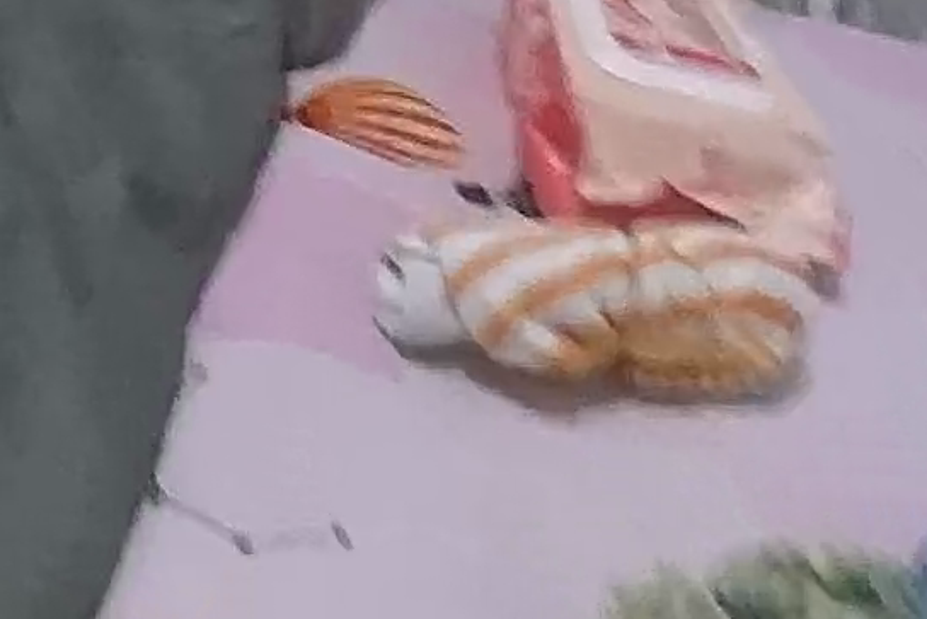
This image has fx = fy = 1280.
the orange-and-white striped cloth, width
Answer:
4.4cm.
